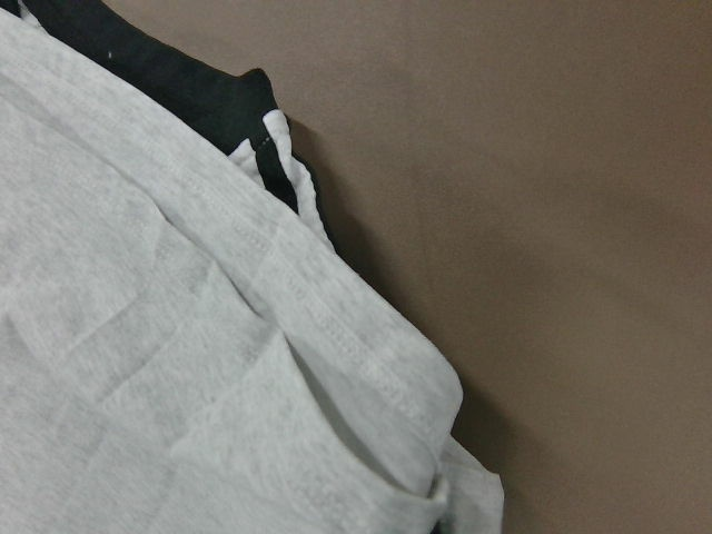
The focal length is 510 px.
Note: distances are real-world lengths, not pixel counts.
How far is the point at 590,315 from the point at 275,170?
0.137 metres

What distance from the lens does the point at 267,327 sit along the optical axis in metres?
0.206

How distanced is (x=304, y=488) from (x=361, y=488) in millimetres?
23

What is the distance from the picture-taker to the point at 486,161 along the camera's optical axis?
0.201 meters

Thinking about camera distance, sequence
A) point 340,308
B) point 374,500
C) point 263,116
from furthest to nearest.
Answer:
point 263,116 > point 340,308 > point 374,500

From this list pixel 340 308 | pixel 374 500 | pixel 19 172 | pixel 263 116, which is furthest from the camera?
pixel 19 172

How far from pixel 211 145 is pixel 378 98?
74 mm

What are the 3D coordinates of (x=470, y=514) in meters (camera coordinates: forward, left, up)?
(0.183, -0.040, -0.089)

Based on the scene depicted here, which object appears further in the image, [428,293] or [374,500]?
[428,293]

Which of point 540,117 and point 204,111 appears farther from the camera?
point 204,111

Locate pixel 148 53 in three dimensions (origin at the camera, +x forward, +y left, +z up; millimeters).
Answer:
(229, 93, 94)

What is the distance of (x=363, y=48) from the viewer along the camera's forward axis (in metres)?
0.209

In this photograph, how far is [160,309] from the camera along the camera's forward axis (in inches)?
8.74

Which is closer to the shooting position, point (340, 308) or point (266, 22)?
point (340, 308)

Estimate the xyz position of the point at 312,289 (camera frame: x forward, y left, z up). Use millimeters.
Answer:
(199, 17, -9)

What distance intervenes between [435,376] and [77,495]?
172mm

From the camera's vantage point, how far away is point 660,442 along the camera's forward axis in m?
0.192

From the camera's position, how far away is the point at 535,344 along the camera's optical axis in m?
0.200

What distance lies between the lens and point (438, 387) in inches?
7.03

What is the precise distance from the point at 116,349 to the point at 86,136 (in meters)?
0.098

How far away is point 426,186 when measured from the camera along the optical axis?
20.6cm

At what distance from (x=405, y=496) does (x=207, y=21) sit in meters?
0.206

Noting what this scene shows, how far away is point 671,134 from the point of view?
0.614ft
